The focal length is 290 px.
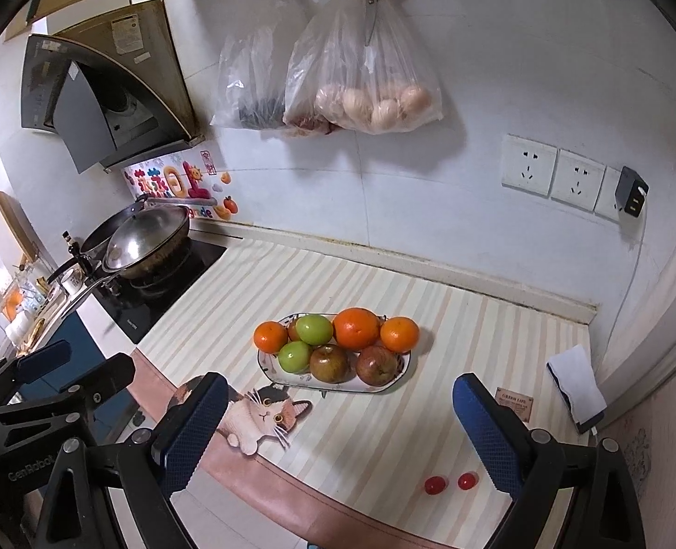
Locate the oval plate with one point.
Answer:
[294,382]

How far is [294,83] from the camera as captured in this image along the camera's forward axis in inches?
13.88

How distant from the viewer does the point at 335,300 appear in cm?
62.0

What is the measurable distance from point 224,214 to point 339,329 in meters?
0.615

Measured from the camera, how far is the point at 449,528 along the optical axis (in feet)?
0.842

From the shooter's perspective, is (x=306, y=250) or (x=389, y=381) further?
(x=306, y=250)

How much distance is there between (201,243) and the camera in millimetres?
906

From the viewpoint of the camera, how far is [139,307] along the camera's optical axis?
0.708 m

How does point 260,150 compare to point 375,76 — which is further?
point 260,150

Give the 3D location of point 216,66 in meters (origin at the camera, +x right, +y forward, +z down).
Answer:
(-0.275, 0.484, -0.483)

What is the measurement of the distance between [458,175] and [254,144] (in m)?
0.459

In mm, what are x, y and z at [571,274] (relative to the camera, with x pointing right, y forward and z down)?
(460, 427, -11)

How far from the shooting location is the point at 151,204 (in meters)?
1.073

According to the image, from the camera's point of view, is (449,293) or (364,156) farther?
(449,293)

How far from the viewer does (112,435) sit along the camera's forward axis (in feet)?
3.498

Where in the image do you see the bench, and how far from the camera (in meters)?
(480,351), 0.468 meters

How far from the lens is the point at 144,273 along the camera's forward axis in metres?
0.666

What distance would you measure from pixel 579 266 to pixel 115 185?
174.2cm
